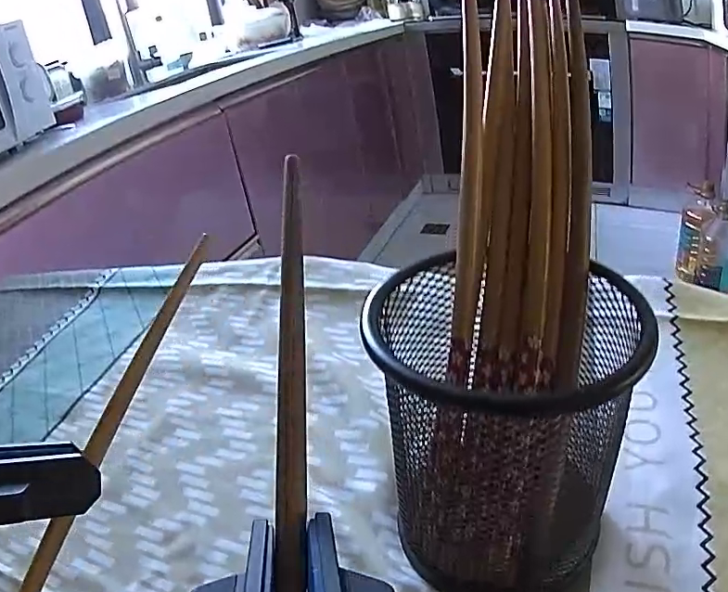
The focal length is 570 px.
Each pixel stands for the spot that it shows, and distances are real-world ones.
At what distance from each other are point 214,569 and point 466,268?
0.496 feet

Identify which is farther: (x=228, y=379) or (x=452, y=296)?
(x=228, y=379)

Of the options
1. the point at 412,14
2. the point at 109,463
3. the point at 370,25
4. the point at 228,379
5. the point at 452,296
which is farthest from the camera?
the point at 412,14

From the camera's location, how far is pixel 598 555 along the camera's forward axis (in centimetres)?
18.7

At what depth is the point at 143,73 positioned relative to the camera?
153.0cm

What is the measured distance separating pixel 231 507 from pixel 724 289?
173.3cm

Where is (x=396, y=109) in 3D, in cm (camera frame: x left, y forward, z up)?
(-14.7, 226.2, 76.7)

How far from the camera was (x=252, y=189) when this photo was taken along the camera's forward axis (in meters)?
1.28

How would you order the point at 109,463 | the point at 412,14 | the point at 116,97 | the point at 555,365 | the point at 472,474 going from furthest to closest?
1. the point at 412,14
2. the point at 116,97
3. the point at 109,463
4. the point at 555,365
5. the point at 472,474

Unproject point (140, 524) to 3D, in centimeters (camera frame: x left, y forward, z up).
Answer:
(10.0, 22.7, -10.1)

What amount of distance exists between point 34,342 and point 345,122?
1.52 m

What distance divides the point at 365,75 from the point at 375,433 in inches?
73.56

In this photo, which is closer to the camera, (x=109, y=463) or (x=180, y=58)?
(x=109, y=463)

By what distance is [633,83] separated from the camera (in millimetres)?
1984

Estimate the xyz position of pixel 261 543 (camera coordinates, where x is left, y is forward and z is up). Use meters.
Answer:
(0.019, 0.101, -0.048)

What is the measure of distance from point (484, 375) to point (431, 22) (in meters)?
2.33

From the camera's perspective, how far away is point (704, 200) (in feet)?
5.17

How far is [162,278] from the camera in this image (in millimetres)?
432

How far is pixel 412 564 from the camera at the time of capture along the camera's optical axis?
19.6 cm

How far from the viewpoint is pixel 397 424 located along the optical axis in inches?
6.83

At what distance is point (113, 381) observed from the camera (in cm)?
32.9

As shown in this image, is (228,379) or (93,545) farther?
(228,379)

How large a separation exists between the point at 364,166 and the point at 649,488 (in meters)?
1.80
